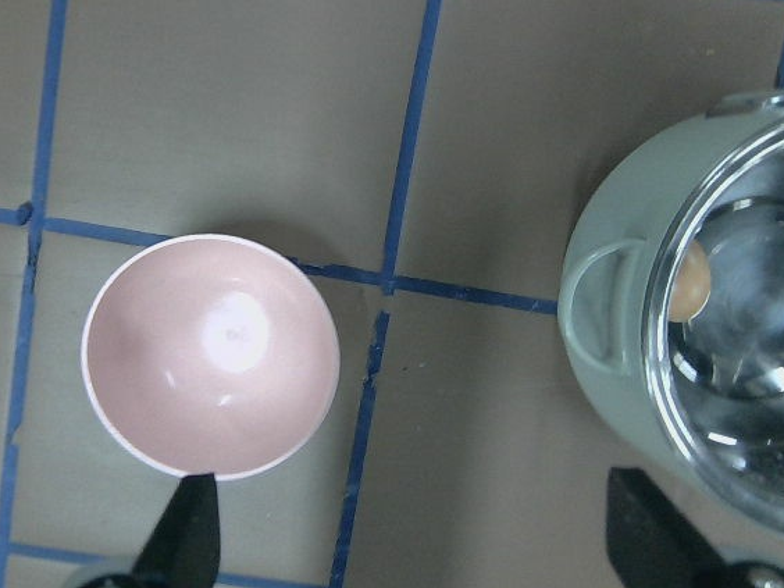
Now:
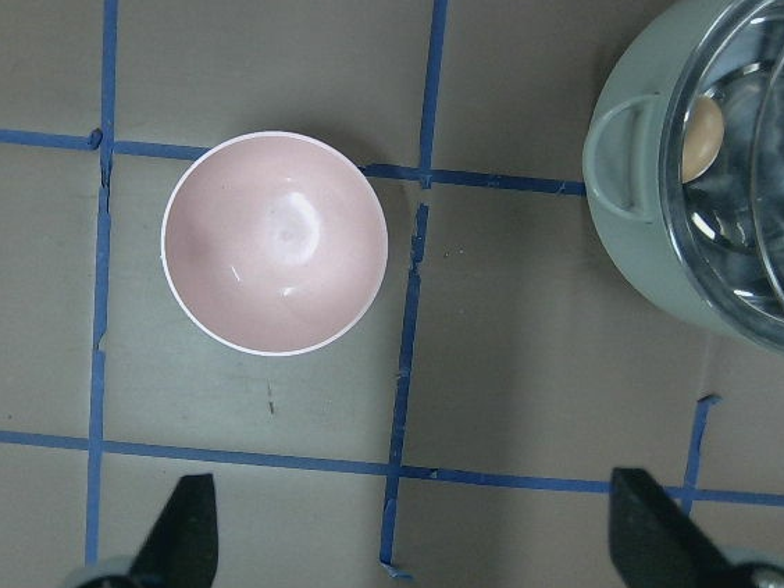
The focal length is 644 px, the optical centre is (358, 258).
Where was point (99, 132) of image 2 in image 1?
[29, 207]
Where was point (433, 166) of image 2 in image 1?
[396, 272]
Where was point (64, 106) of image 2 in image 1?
out of view
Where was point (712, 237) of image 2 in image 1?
[693, 379]
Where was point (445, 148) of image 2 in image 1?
[411, 254]
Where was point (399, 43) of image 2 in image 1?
[370, 137]
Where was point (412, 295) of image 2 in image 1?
[364, 407]
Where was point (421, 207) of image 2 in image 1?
[382, 315]
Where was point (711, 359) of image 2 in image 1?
[680, 497]
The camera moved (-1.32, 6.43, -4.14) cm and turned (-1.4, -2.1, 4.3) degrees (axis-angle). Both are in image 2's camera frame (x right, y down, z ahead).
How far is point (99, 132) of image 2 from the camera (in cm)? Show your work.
Same point in image 1: (29, 207)
Lens distortion: small
Without the rotation = (29, 207) rotated by (1.4, 2.1, -4.3) degrees = (54, 216)
Parallax in y = 216 − 132 = 84 px
Pixels from centre = 216 − 258 = -42 px
Depth = (focal length × move down − pixels from centre × move ahead) ÷ parallax = (644 × 6.43 − (-42) × (-4.14)) ÷ 84 = (4140.92 − 173.88) ÷ 84 = 3967.04 ÷ 84 = 47.2 cm
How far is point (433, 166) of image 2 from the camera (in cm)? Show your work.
Same point in image 1: (396, 272)
Lens distortion: small
Without the rotation = (396, 272) rotated by (1.4, 2.1, -4.3) degrees = (420, 253)
Parallax in y = 253 − 166 = 87 px
Pixels from centre = 253 − 258 = -5 px
Depth = (focal length × move down − pixels from centre × move ahead) ÷ parallax = (644 × 6.43 − (-5) × (-4.14)) ÷ 87 = (4140.92 − 20.7) ÷ 87 = 4120.22 ÷ 87 = 47.4 cm
